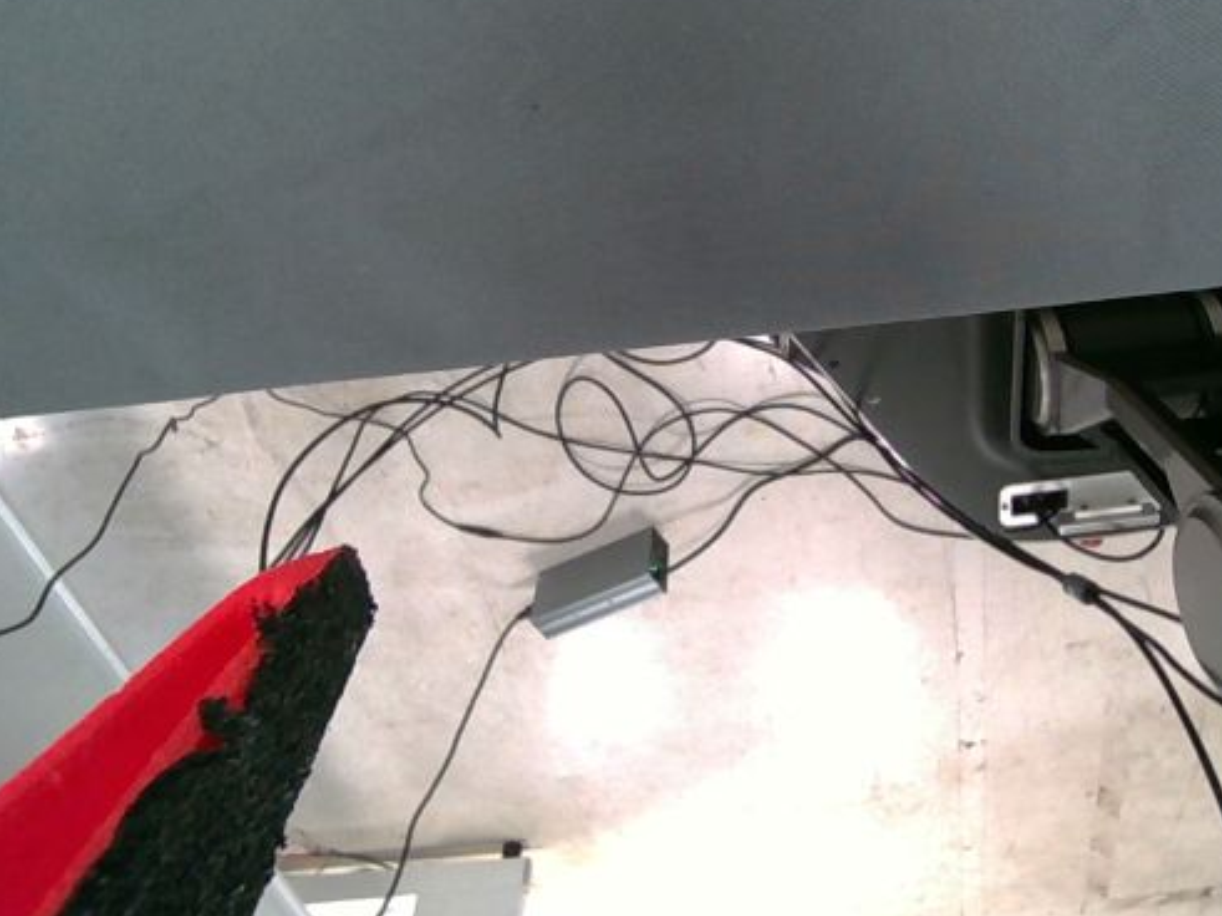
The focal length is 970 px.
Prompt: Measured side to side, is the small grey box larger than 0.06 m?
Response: Yes.

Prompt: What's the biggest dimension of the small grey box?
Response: Approximately 0.23 m.

